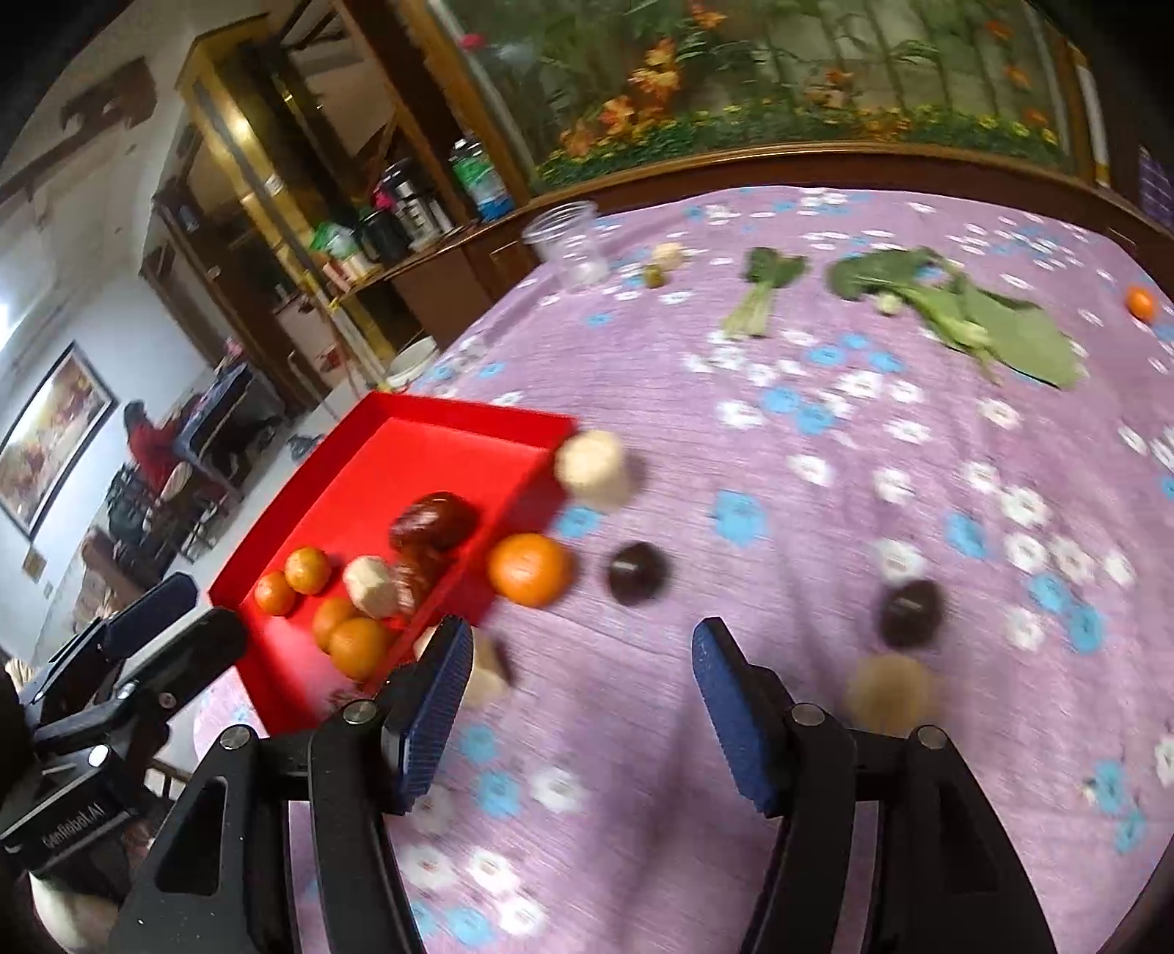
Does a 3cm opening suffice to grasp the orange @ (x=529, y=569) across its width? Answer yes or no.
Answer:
No
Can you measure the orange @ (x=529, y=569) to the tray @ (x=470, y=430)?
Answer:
About 15.6cm
